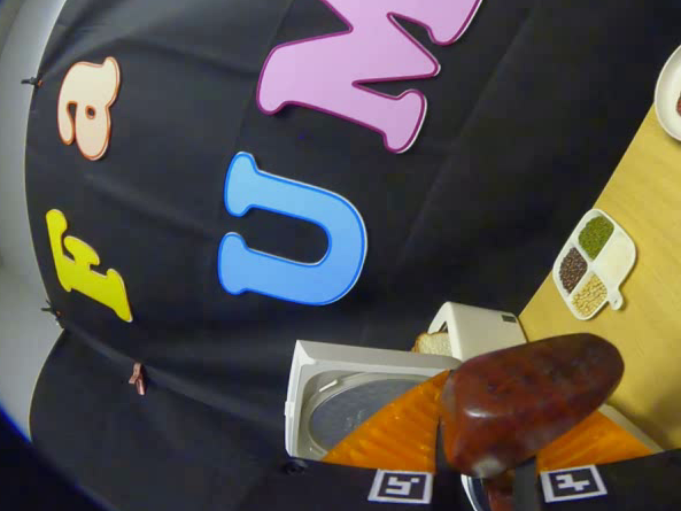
Depth of point [567, 231] from the viewer (metres)? Roughly is fine. Format: JSON Answer: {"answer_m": 0.62}
From the camera's point of view, is point [420, 293] or point [636, 55] farther away? Format: JSON Answer: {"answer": "point [420, 293]"}
Which is the closer of the two, point [309, 51] or point [219, 319]? Format: JSON Answer: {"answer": "point [309, 51]"}
